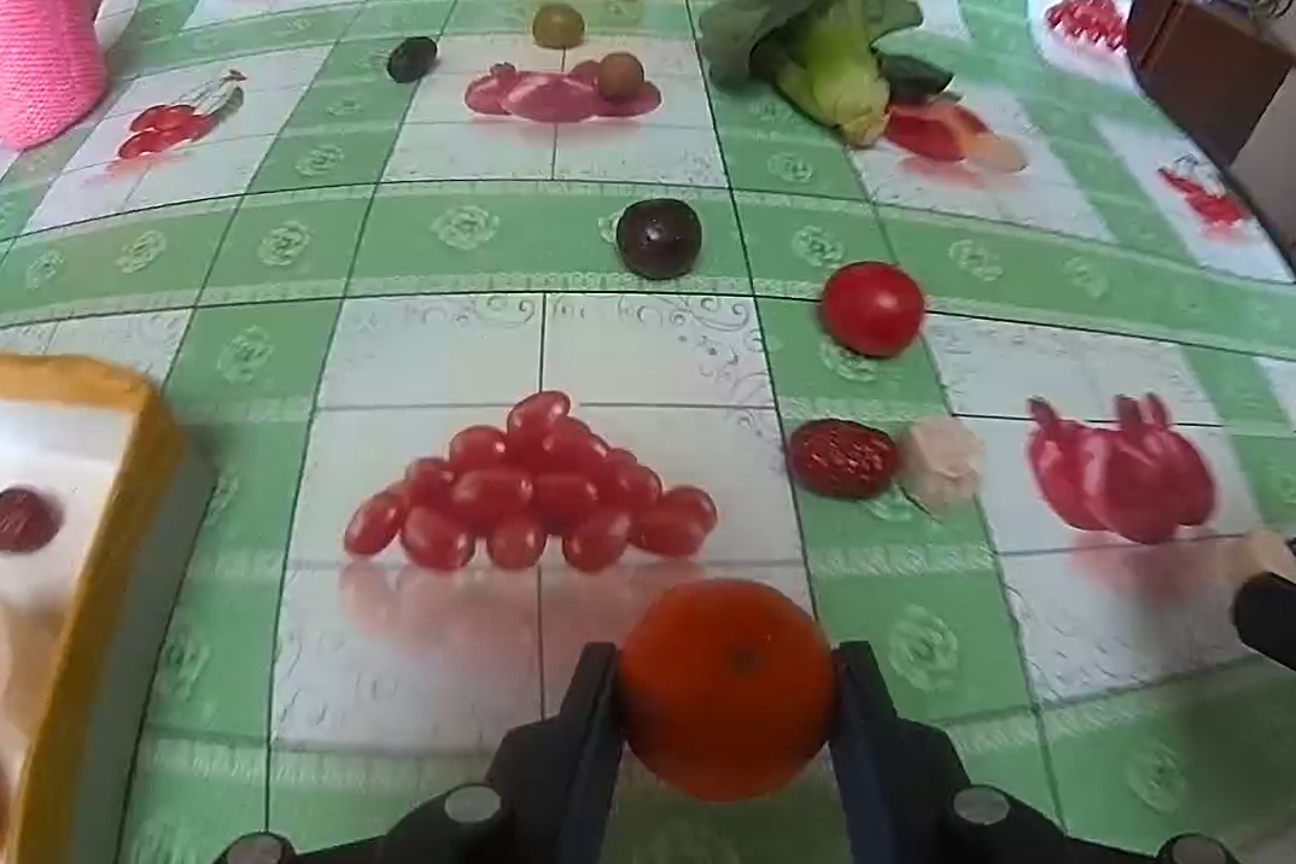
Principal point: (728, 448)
<question>Give three numbers, x, y, z, in centimeters: the position of the leafy vegetable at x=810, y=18 relative to the camera, with axes x right, y down, z forward.</question>
<answer>(3.9, -20.3, 28.6)</answer>
